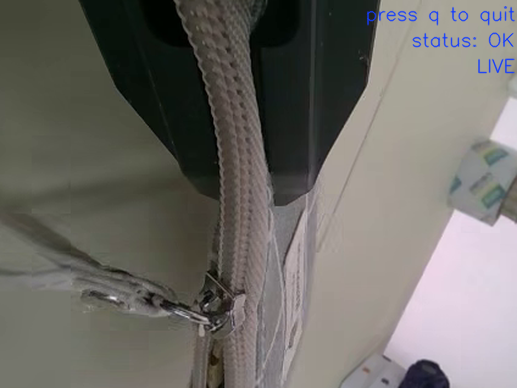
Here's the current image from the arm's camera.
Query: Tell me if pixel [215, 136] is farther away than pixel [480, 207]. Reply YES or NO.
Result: NO
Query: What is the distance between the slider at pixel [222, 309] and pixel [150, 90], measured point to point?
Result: 3.3 centimeters
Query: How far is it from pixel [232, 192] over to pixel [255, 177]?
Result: 0.4 centimeters
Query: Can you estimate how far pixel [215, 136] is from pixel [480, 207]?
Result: 51.6 centimeters
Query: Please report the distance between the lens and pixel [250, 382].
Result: 8.2 centimeters
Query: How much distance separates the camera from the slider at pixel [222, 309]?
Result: 7.4 centimeters
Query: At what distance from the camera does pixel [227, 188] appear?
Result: 6.9 centimeters
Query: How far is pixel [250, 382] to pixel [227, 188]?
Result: 3.6 centimeters
